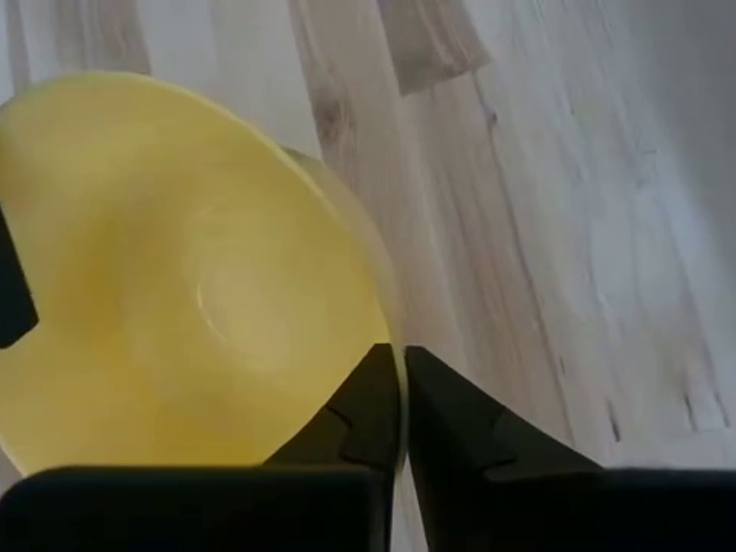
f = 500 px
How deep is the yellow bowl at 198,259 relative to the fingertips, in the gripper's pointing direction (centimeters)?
Roughly 4 cm.

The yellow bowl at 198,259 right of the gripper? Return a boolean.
False

